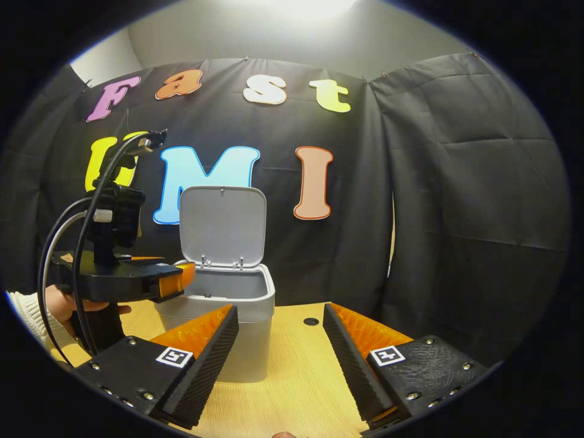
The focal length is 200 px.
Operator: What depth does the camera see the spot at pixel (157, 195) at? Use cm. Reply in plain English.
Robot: Maybe 52.1 cm.
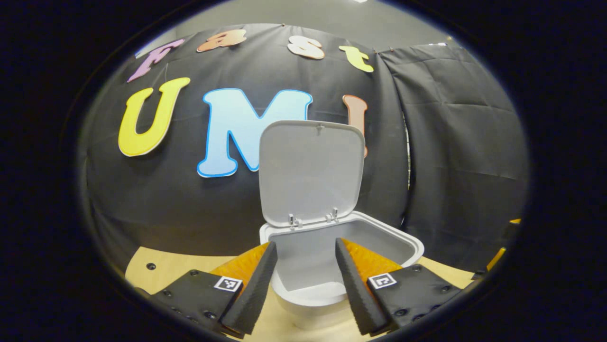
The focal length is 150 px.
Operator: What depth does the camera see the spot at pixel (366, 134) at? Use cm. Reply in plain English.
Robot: Maybe 66.2 cm.
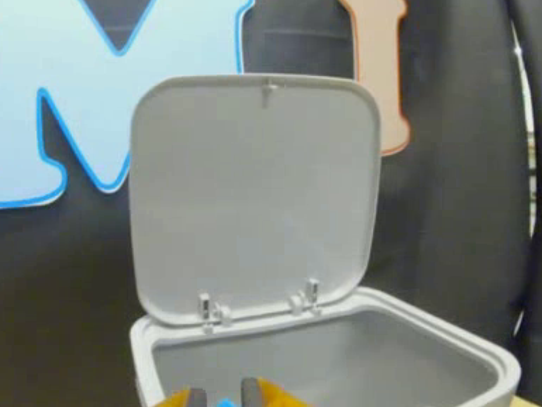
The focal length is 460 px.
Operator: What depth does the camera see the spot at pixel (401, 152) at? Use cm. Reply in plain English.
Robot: Maybe 77.8 cm.
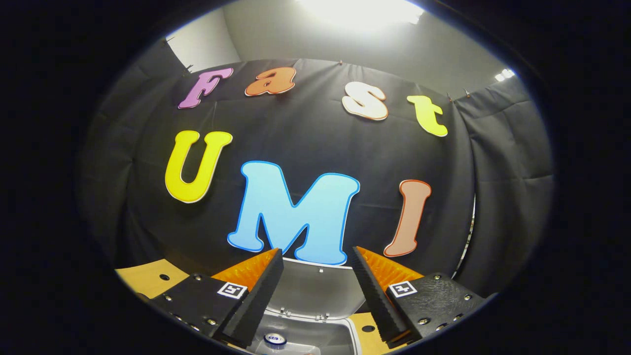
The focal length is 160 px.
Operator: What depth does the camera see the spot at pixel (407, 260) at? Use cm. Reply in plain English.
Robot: Maybe 42.0 cm.
